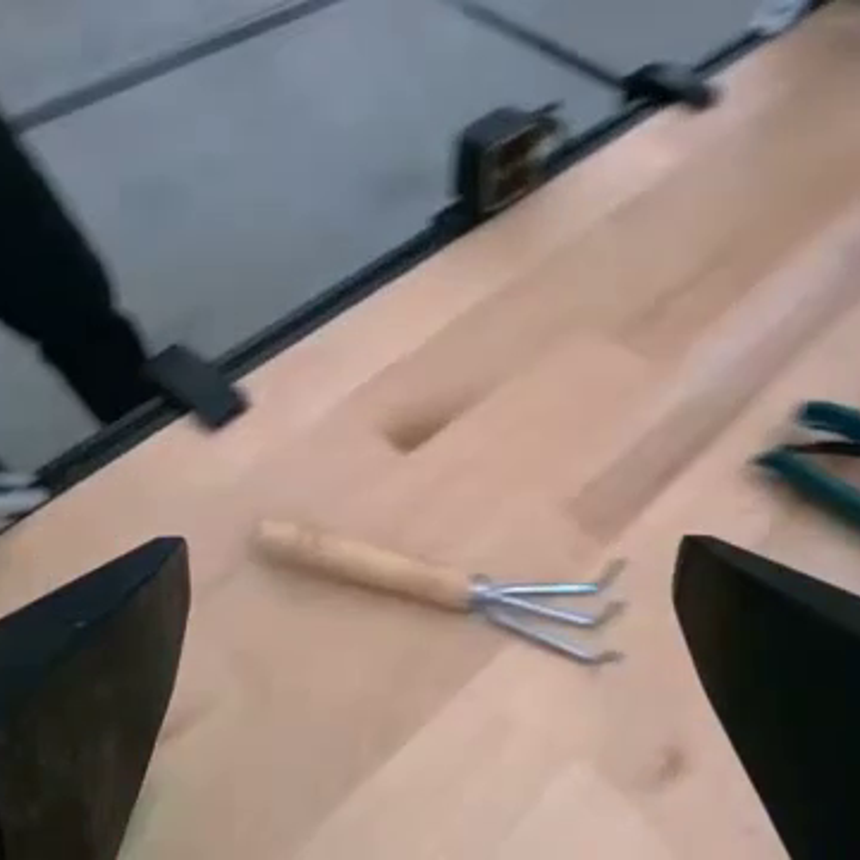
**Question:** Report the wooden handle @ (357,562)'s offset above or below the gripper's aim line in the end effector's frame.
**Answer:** 10.7 cm down

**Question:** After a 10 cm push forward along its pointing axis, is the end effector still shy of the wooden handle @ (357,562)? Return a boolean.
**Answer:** True

